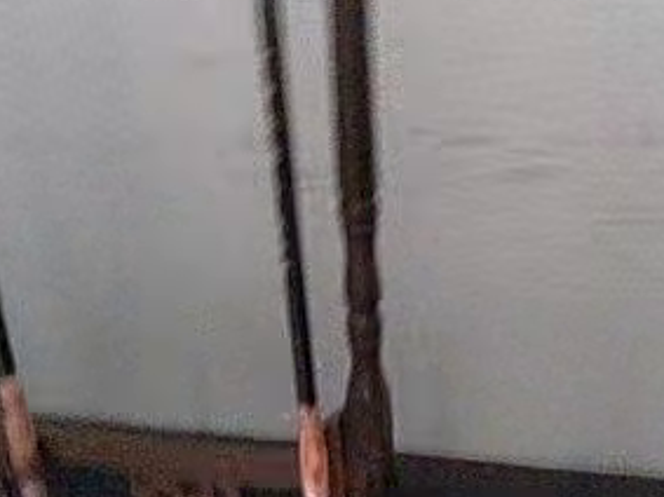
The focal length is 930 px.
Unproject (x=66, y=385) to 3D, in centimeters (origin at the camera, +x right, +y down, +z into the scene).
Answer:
(-16.2, 8.5, 59.0)

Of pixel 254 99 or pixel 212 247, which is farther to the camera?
pixel 212 247

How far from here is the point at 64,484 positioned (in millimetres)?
403

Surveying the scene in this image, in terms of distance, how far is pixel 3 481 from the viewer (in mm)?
394

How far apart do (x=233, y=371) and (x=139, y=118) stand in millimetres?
153

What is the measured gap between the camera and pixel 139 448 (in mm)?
360

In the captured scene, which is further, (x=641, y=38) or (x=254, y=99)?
(x=254, y=99)

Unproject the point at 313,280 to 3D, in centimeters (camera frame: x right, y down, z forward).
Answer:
(-0.9, 1.7, 50.1)

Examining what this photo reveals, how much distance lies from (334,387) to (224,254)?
97 millimetres

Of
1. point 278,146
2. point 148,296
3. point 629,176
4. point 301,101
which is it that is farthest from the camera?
point 148,296

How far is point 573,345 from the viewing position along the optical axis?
465 mm

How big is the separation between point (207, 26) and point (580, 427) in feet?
0.924

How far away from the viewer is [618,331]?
454 millimetres

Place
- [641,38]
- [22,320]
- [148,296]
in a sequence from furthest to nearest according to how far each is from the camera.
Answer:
1. [22,320]
2. [148,296]
3. [641,38]

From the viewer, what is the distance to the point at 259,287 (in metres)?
0.514

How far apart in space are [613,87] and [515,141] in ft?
0.172

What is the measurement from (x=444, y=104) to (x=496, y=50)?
0.036 m

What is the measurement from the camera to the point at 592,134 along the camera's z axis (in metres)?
0.420

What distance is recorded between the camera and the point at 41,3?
48.8 centimetres

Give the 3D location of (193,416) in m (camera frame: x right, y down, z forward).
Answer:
(-0.082, 0.101, 0.567)

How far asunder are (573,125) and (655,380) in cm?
14.1

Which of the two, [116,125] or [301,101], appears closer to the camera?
[301,101]

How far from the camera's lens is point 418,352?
0.497m
